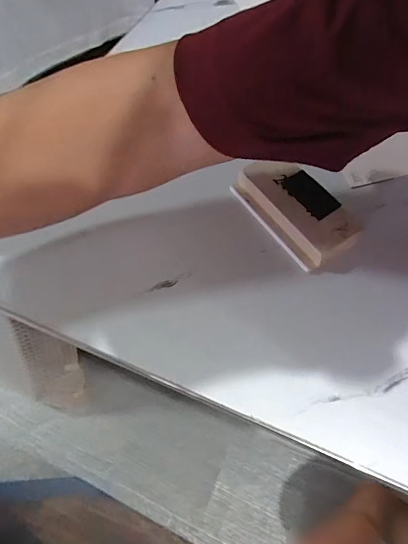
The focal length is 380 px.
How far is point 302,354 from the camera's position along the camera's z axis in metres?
0.266

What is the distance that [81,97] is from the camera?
0.687ft

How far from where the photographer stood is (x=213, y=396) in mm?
251

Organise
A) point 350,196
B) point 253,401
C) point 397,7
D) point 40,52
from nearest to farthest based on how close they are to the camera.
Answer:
point 397,7
point 253,401
point 350,196
point 40,52

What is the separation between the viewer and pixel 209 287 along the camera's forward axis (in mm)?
291

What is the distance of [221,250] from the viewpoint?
0.306 m

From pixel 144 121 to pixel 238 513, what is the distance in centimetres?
79.1

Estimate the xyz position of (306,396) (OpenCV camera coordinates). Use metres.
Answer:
(0.067, 0.081, 0.250)

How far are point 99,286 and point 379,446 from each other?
21.6cm

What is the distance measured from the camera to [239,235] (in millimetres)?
311

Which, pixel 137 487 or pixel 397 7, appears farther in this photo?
pixel 137 487

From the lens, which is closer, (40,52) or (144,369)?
(144,369)

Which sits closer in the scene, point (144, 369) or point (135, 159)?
point (135, 159)

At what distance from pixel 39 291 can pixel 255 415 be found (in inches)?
7.03

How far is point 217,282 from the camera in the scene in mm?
293

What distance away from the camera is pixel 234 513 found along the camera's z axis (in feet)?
2.503

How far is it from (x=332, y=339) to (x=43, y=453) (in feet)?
2.545

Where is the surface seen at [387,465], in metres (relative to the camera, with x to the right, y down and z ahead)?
(0.111, 0.116, 0.231)

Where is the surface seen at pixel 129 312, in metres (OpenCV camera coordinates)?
(-0.053, 0.029, 0.277)

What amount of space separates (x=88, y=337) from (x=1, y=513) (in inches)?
12.17

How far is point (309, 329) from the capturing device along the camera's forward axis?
0.904ft

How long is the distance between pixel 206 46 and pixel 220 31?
0.013m

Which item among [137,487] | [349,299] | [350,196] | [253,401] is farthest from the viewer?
[137,487]
